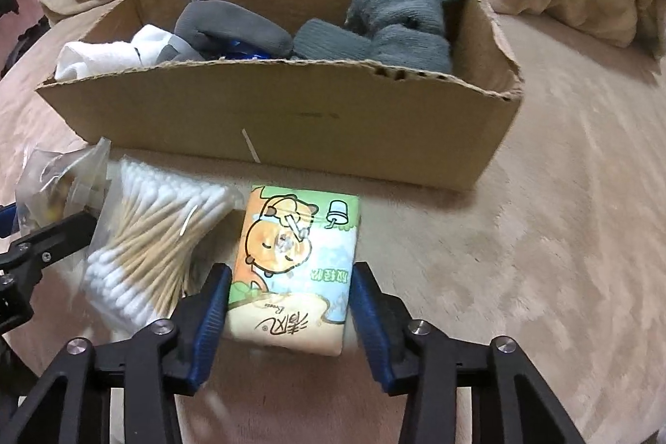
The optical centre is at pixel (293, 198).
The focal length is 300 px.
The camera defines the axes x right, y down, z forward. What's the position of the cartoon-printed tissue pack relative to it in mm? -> 3, 18, 112
